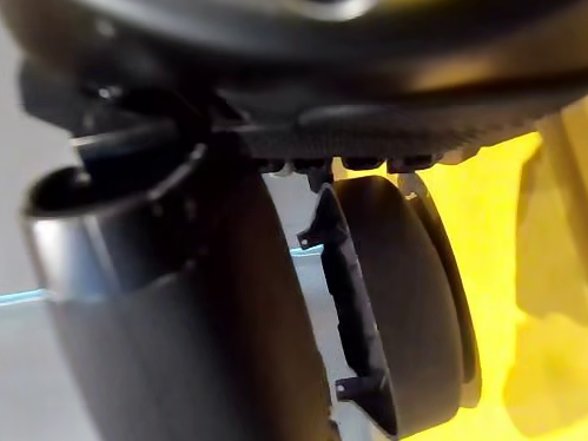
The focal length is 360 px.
distance camera to point (282,17) (cm) = 4.8
Distance (point (515,191), point (282,17)) (cm) = 11.9
more remote of point (176,400) and point (400,224) = point (400,224)
